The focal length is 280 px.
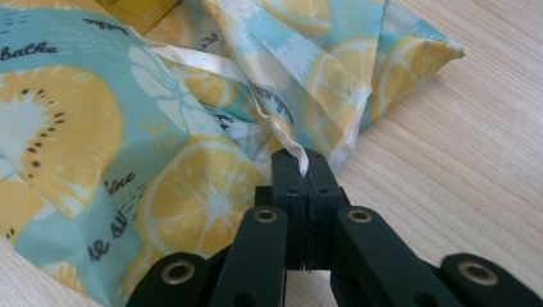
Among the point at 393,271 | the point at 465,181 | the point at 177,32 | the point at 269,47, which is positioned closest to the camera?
the point at 393,271

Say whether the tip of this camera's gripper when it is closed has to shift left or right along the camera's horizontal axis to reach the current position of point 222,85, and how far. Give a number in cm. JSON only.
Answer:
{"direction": "left", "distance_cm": 2.9}

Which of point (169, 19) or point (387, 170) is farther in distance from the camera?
point (169, 19)

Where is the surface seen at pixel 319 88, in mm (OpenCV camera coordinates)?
(17, -23, 99)

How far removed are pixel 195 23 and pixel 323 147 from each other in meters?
0.096

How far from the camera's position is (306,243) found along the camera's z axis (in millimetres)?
80

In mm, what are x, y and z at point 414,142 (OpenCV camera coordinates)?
(66, -5, 127)

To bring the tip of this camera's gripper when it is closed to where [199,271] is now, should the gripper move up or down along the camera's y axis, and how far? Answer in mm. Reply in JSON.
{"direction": "down", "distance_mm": 18}

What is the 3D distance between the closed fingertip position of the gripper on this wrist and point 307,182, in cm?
2.8

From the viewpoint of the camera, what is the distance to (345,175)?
11.2 cm

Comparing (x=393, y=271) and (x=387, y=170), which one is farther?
(x=387, y=170)

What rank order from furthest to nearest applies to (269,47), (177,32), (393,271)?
(177,32), (269,47), (393,271)

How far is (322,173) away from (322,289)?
1.80 inches

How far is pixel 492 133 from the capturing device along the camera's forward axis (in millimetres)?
131

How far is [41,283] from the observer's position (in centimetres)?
10.3

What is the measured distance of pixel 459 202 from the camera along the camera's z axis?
0.386 ft

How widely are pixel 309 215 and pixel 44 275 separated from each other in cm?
10.3

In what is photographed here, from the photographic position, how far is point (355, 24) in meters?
0.119

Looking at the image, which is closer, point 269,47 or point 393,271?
point 393,271

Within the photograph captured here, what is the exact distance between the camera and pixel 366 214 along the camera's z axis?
0.070m

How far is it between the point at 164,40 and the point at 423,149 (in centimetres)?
13.7

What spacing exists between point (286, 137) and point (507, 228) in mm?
101

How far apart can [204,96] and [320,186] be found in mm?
65

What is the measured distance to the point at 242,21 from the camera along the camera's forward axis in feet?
0.361

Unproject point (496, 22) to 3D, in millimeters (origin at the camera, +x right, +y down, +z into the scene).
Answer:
(128, -74, 157)

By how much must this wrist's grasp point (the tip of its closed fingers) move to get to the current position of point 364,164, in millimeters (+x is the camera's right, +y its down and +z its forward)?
(32, -2, 10)

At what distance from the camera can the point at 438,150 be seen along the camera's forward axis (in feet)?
0.415
